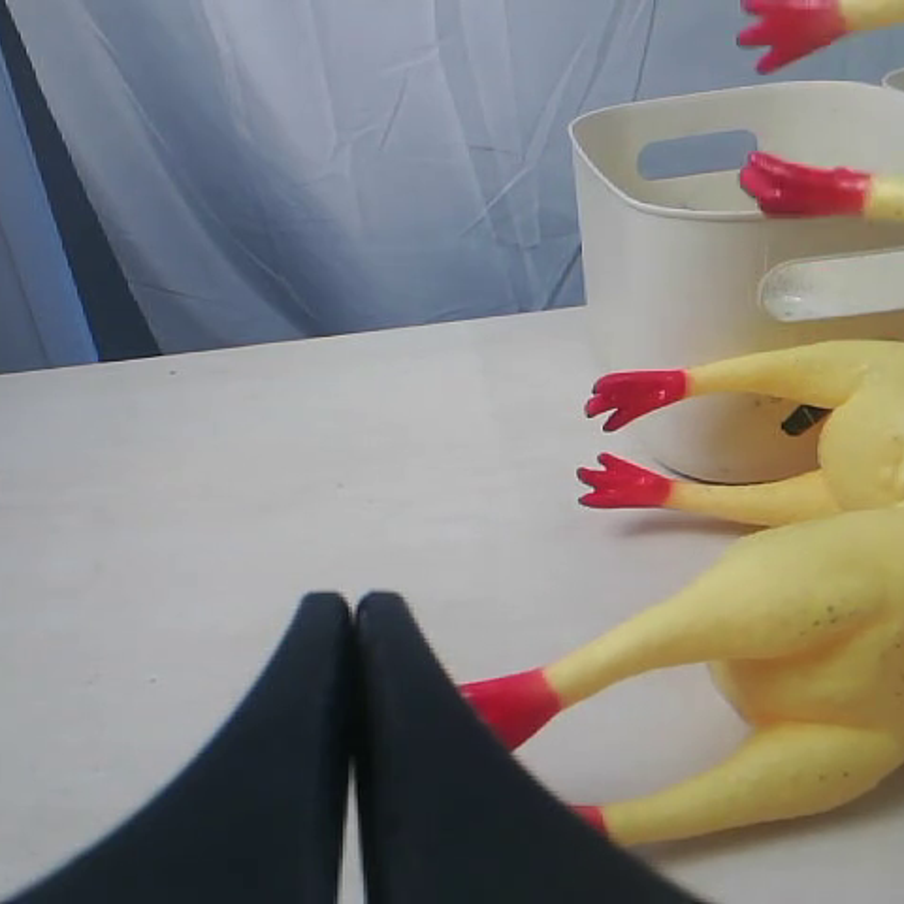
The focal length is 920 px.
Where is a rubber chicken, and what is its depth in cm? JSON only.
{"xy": [820, 620], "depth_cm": 27.7}
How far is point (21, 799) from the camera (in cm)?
35.4
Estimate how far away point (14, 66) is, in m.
0.911
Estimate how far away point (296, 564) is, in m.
0.456
